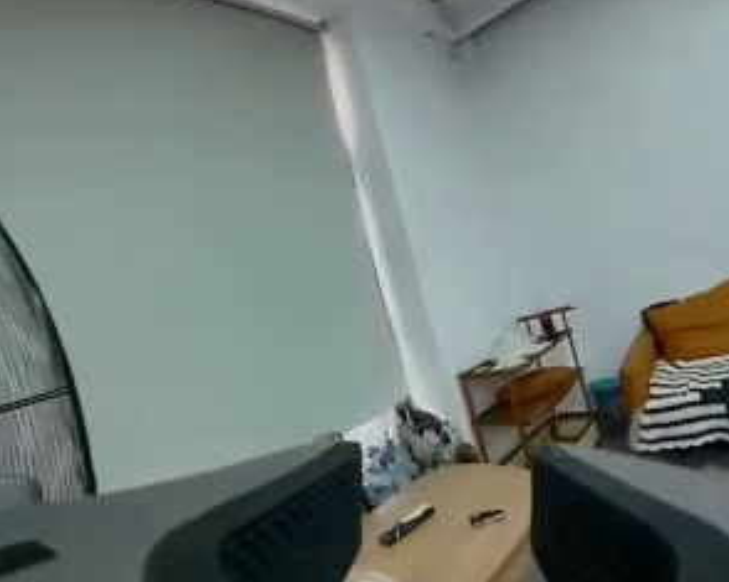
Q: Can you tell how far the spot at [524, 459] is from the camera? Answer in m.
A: roughly 1.708 meters
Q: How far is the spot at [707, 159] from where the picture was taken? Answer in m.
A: roughly 1.335 meters
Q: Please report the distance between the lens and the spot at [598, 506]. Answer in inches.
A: roughly 2.6 inches
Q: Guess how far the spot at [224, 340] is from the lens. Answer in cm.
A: roughly 122.6 centimeters
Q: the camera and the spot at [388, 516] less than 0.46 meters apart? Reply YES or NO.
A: NO
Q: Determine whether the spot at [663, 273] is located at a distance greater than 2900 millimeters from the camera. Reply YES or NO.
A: NO
